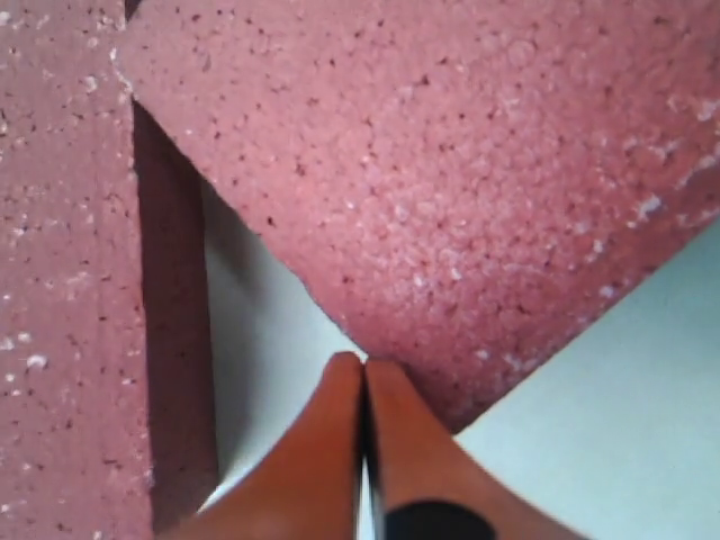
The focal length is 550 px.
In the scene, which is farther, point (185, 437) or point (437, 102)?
point (185, 437)

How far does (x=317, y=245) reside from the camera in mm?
122

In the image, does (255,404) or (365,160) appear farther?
(255,404)

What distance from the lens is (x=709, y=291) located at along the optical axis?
186mm

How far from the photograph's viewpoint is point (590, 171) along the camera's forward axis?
102 millimetres

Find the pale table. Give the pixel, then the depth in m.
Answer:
[260,326], 0.198 m

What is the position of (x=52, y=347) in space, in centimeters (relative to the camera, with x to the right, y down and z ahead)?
(-8.1, 2.7, 14.9)

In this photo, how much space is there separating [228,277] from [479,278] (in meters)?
0.113

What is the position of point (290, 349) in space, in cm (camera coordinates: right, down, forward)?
(-2.4, 3.7, 19.8)

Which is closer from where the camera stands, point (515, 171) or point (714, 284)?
point (515, 171)

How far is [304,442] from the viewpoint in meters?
0.080

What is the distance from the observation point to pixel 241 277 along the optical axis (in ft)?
0.651

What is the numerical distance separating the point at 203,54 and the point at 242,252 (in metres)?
0.084

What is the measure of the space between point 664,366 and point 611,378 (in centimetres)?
1.8

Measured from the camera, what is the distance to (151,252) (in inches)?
5.92

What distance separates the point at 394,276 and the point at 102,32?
101mm

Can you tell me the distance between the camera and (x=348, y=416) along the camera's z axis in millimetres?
87

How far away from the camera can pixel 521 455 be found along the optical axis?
184 millimetres
